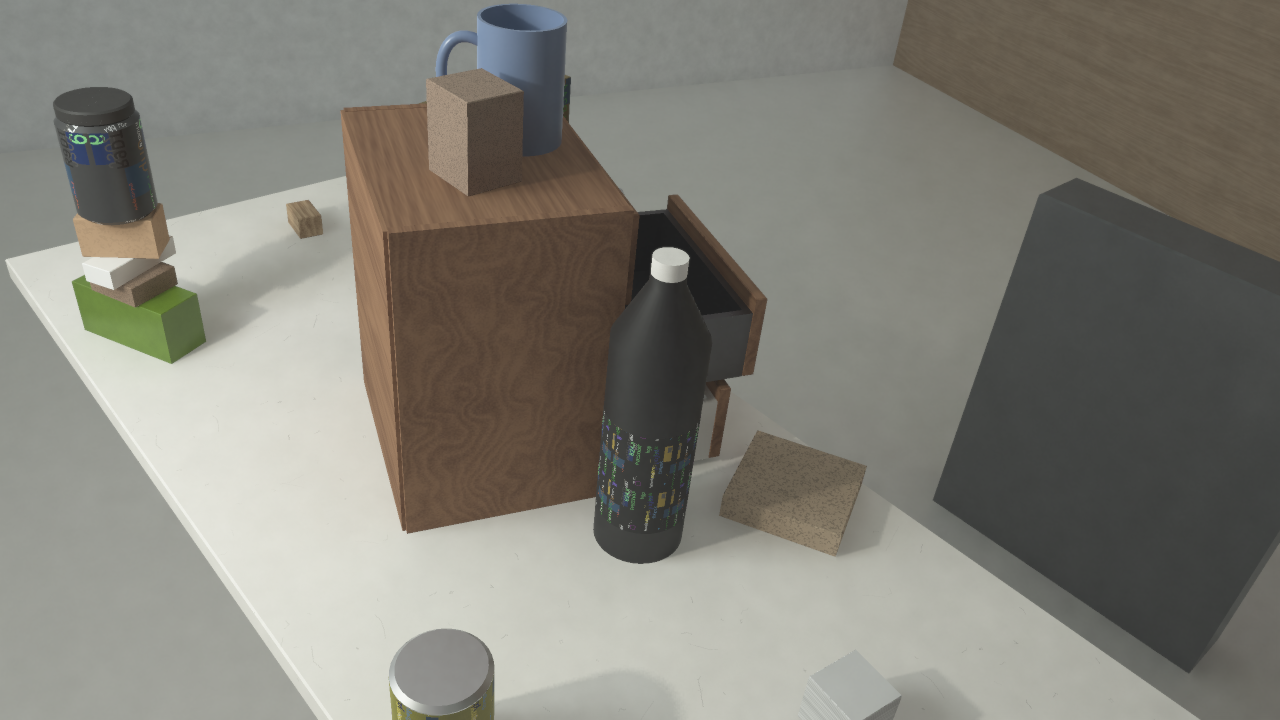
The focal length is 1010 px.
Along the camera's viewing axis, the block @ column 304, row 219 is 1.39 meters out.
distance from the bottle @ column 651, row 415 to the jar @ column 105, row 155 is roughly 0.63 meters
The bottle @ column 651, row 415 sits 0.86 meters from the camera.
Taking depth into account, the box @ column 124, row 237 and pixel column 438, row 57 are 0.45 meters apart.
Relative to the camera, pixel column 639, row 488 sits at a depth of 0.91 meters.
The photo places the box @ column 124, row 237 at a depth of 1.09 meters.
